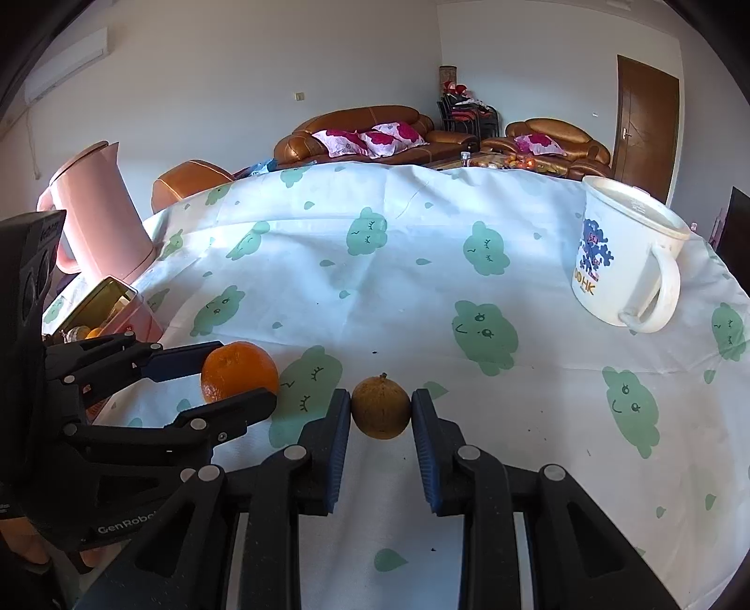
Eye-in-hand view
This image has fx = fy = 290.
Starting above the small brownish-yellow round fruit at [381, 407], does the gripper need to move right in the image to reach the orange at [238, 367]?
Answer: No
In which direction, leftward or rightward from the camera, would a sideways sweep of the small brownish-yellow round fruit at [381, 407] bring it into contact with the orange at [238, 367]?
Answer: Leftward
